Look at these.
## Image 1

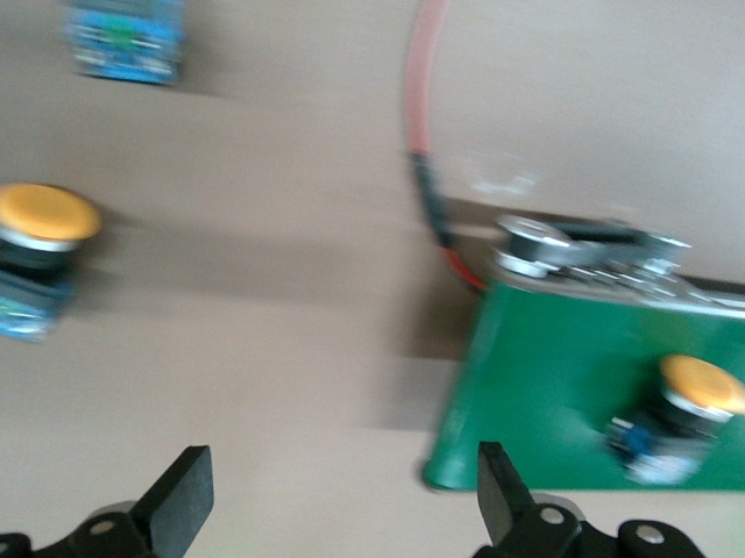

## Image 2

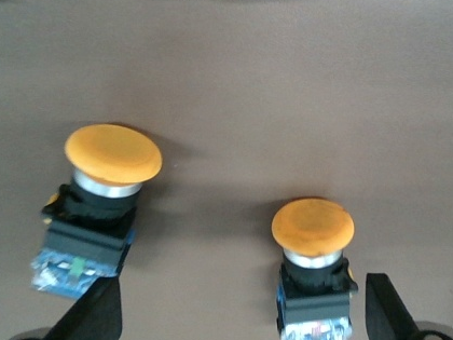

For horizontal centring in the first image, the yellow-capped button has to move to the right.
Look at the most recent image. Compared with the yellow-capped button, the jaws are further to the left in the image.
